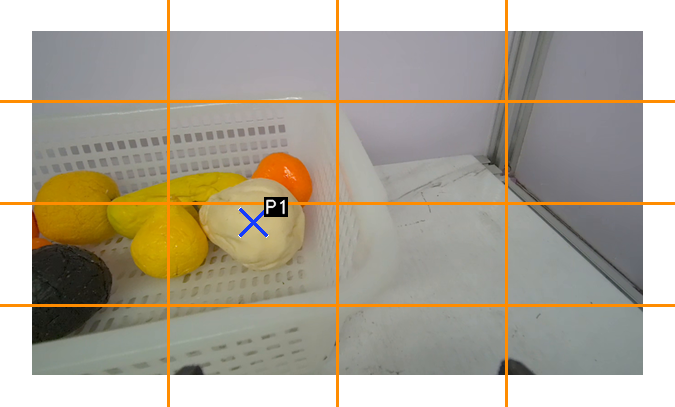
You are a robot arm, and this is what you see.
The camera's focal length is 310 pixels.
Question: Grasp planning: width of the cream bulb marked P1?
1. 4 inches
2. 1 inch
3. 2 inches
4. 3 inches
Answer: 4

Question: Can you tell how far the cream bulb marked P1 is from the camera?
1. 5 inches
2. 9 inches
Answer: 2

